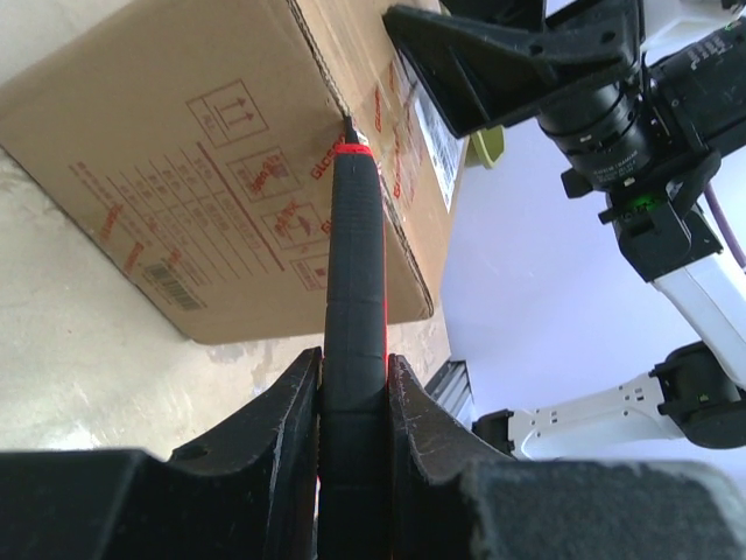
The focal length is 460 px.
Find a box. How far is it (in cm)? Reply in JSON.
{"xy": [182, 128], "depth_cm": 20.2}
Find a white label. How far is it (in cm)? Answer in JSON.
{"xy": [444, 148], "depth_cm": 30.3}
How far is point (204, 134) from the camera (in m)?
0.201
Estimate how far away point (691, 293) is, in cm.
37.5
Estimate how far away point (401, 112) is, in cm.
23.8
